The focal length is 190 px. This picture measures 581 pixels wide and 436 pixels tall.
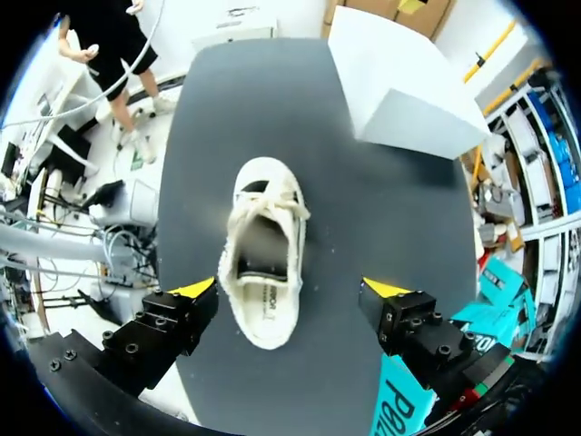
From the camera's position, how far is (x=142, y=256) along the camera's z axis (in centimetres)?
80.6

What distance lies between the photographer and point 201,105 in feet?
1.060

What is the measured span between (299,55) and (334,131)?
262 millimetres

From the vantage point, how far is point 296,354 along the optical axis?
24.8 centimetres

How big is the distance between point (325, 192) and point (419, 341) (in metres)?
0.269

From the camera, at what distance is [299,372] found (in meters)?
0.241

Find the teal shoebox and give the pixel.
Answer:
[399, 410]

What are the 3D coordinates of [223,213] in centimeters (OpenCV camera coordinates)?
(-10.3, -0.4, 28.5)

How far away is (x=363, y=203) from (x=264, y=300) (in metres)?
0.213

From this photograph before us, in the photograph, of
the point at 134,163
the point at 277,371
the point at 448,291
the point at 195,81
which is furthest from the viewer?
the point at 134,163

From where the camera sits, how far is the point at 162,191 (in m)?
0.287

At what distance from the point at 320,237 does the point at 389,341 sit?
0.225 metres

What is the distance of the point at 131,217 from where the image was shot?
69.4 cm

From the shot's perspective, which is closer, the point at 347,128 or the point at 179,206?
the point at 179,206

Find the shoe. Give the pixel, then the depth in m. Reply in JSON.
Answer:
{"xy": [264, 263], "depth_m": 0.208}

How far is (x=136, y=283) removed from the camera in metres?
0.715

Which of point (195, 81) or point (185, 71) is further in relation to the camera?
point (185, 71)

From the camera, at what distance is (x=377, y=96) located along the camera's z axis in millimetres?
215

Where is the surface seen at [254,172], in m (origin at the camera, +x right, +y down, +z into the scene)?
(-0.048, -0.059, 0.252)
